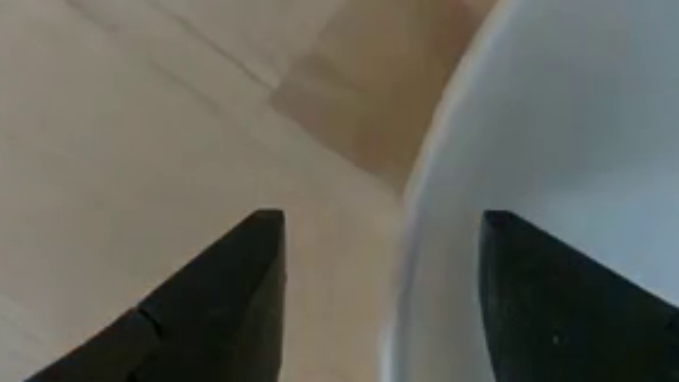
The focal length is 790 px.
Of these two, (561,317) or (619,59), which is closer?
(561,317)

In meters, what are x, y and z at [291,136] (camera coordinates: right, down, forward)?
(-0.006, -0.007, 0.103)

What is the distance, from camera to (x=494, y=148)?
0.344 feet

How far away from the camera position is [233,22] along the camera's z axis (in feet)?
0.322

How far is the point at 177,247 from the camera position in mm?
107

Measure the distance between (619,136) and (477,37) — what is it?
0.081 feet

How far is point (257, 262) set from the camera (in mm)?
87

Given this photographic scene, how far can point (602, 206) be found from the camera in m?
0.110

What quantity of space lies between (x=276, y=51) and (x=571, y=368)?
2.01 inches

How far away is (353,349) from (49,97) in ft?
0.178

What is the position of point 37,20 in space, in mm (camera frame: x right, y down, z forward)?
(-38, -22, 97)

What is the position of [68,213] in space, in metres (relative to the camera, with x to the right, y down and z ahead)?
(-0.036, 0.003, 0.105)

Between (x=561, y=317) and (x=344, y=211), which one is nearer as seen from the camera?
(x=561, y=317)

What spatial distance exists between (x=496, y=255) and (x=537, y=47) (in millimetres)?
27

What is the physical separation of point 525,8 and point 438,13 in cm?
1.1

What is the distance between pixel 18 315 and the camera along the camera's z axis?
0.358ft

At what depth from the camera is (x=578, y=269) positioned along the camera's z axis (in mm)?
86

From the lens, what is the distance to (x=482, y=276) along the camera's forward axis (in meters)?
0.104

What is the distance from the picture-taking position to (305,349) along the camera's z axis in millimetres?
113

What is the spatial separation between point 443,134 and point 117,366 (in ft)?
0.176
